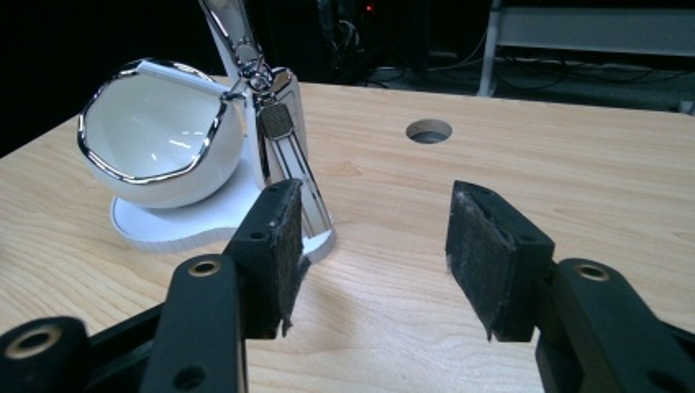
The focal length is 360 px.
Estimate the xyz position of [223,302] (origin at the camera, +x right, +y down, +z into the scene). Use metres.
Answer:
(-0.021, 0.018, 0.061)

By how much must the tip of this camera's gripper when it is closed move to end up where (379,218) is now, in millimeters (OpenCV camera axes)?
(19, 13, 195)

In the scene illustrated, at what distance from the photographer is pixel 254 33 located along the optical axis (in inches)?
6.95

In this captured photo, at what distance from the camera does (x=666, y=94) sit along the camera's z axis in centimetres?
148.1

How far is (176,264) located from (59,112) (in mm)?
1042

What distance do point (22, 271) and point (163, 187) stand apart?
0.174 metres

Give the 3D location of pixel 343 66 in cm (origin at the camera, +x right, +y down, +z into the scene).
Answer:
(-1.7, -64.6, 177.0)

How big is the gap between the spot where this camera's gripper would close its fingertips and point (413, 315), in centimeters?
15.1

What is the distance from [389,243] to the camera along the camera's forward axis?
0.942 ft

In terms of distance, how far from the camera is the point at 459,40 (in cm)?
191.2

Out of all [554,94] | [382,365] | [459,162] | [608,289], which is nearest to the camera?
[608,289]

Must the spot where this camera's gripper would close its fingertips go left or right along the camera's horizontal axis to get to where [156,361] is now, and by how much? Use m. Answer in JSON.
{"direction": "left", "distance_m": 0.035}

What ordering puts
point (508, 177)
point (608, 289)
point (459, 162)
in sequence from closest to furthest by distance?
1. point (608, 289)
2. point (508, 177)
3. point (459, 162)

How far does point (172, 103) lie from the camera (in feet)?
1.115

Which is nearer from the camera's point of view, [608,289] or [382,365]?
[608,289]

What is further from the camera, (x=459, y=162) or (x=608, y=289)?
(x=459, y=162)

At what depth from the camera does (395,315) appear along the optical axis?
24.1 cm

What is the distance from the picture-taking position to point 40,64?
0.961m

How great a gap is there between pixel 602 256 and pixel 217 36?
284 millimetres

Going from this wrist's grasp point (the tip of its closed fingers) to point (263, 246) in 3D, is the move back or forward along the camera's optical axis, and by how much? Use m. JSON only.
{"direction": "back", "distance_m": 0.038}

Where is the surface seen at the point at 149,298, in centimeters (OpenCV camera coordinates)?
(-15.5, 8.1, 27.9)

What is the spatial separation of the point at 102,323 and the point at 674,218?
439mm

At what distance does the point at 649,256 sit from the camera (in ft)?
0.810

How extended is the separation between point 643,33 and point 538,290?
1.634 metres

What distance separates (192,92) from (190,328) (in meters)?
0.326

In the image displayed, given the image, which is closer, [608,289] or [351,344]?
[608,289]

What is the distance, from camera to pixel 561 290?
2.62 inches
